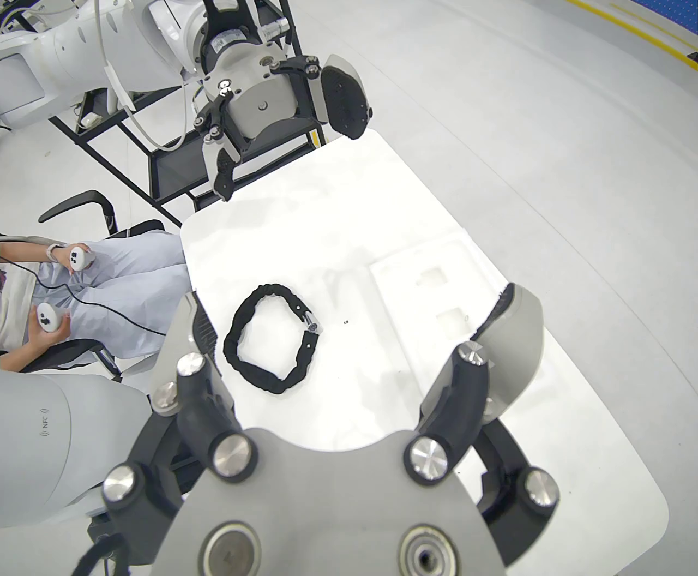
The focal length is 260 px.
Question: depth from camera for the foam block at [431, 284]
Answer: ~0.489 meters

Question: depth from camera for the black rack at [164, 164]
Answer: ~1.197 meters

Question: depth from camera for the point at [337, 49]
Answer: ~2.190 meters

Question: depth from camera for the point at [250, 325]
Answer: ~0.558 meters

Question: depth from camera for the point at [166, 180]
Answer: ~1.131 meters

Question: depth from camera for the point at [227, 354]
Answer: ~0.514 meters

